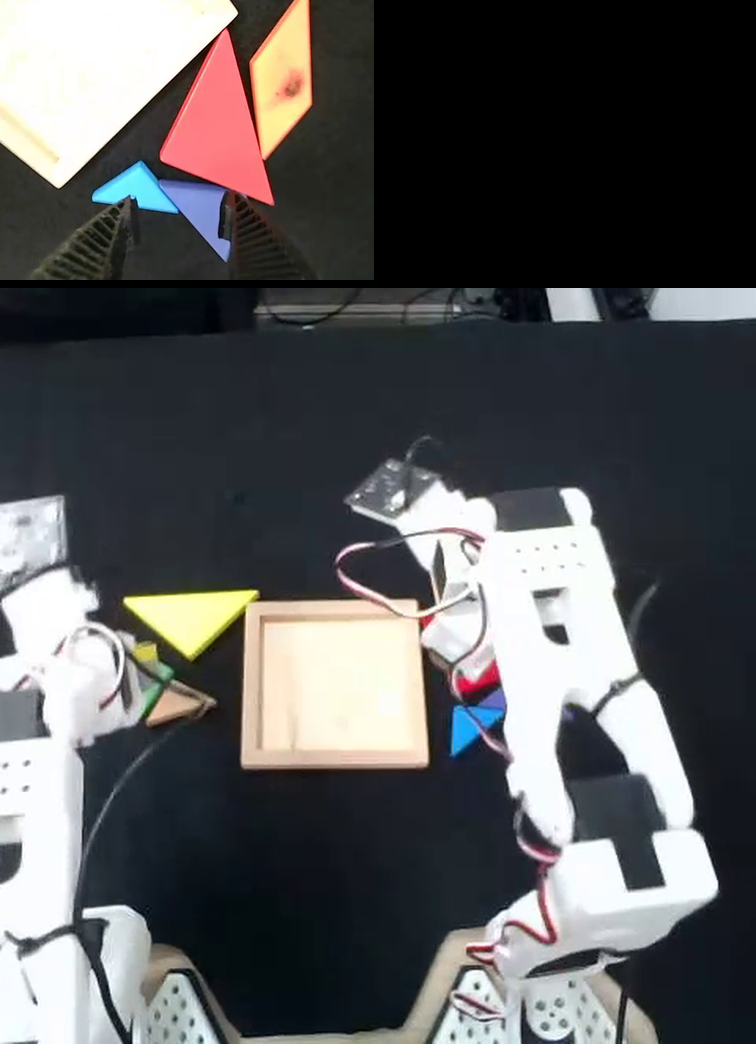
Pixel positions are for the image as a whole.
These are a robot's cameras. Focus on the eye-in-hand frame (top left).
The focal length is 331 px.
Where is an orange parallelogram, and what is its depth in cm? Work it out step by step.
Position in the image: (282, 79)
Endpoints: (250, 77), (311, 75)
Size in pixels = √((311 - 250)² + (77 - 75)²) = 61 px
Real size ≈ 2.6 cm
Depth = focal length · real size / size in pixels = 331 · 2.6 / 61 = 14.1 cm
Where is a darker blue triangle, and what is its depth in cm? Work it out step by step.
Position in the image: (200, 209)
Endpoints: (190, 222), (226, 190)
Size in pixels = √((226 - 190)² + (222 - 190)²) = 48 px
Real size ≈ 2.8 cm
Depth = focal length · real size / size in pixels = 331 · 2.8 / 48 = 19.3 cm
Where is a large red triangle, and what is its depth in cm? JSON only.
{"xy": [216, 130], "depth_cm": 16.4}
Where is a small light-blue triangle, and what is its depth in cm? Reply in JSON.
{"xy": [130, 189], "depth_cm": 17.6}
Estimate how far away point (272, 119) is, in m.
0.161
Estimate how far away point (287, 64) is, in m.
0.148
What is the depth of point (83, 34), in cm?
14.8
